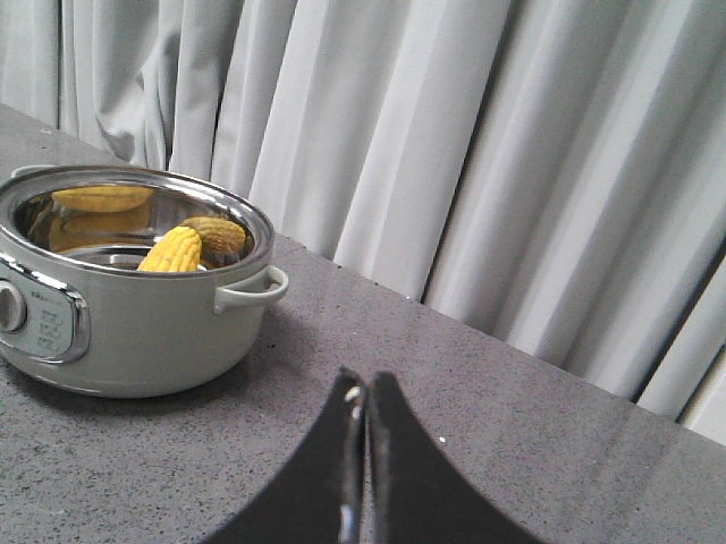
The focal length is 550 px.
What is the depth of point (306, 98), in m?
0.78
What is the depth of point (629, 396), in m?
0.73
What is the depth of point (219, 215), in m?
0.59
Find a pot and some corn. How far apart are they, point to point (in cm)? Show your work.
Pot: at (99, 328), depth ≈ 42.1 cm
Corn: at (222, 237), depth ≈ 58.4 cm
Offset in the image plane ≈ 9.0 cm
Depth offset = 58.4 - 42.1 = 16.3 cm
Distance = √(offset in the image plane² + depth offset²) = √(9.0² + 16.3²) = 18.6 cm
